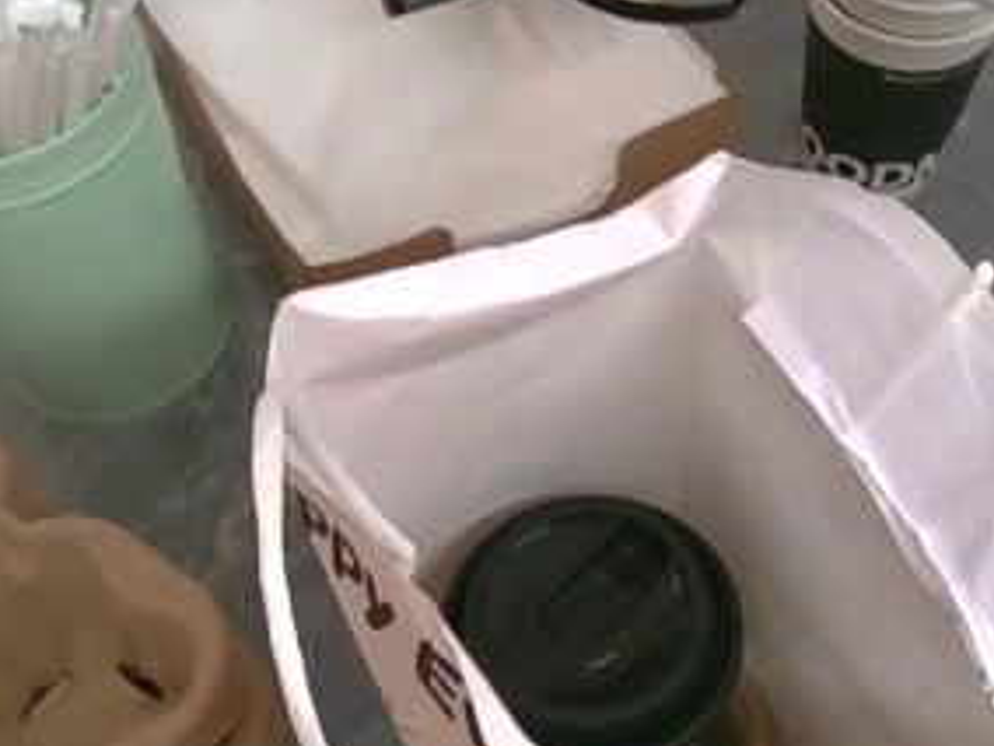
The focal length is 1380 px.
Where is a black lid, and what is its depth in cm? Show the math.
Location: (600, 614)
Opposite edges: (526, 510), (688, 738)
Span in pixels = √((688 - 526)² + (738 - 510)²) = 280 px
Real span ≈ 8.3 cm
Distance from the camera = focal length · real span / span in pixels = 1380 · 8.3 / 280 = 40.9 cm
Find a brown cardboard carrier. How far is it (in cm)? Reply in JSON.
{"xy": [47, 695], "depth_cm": 45.0}
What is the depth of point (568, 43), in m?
0.62
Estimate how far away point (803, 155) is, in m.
0.64
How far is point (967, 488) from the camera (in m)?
0.30
